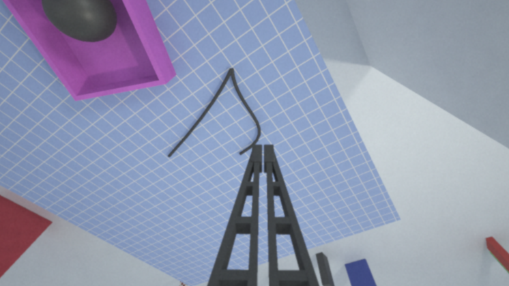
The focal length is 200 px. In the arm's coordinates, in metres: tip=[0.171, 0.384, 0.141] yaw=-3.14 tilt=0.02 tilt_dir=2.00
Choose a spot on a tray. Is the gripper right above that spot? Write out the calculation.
Tray: at (78, 58)
Going straight down, the gripper lands at: (261, 57)
Error right in the picture ~ -0.273 m
Error up in the picture ~ -0.001 m
Picture right, in the arm's axes = (cos(yaw), sin(yaw)) = (cos(-3.14), sin(-3.14)) = (-1.000, -0.002)
Picture up, in the arm's axes = (-sin(yaw), cos(yaw)) = (0.002, -1.000)
Move = error right * picture right + error up * picture up = -0.273 * (-1.000, -0.002) + (-0.001) * (0.002, -1.000) = (0.273, 0.002) m
Target = tip + move = (0.171, 0.384) + (0.273, 0.002) = (0.444, 0.386) m
Distance to move = sqrt(0.273**2 + 0.002**2) = 0.273 m
Lined up (within 0.02 m)? 0.273 >= 0.02, so no
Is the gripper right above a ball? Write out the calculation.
Ball: at (79, 9)
Going straight down, the gripper lands at: (261, 57)
Error right in the picture ~ -0.194 m
Error up in the picture ~ 0.064 m
Picture right, in the arm's axes = (cos(yaw), sin(yaw)) = (cos(-3.14), sin(-3.14)) = (-1.000, -0.002)
Picture up, in the arm's axes = (-sin(yaw), cos(yaw)) = (0.002, -1.000)
Move = error right * picture right + error up * picture up = -0.194 * (-1.000, -0.002) + 0.064 * (0.002, -1.000) = (0.194, -0.064) m
Target = tip + move = (0.171, 0.384) + (0.194, -0.064) = (0.365, 0.320) m
Distance to move = sqrt(0.194**2 + (-0.064)**2) = 0.204 m
Lined up (within 0.02 m)? 0.204 >= 0.02, so no
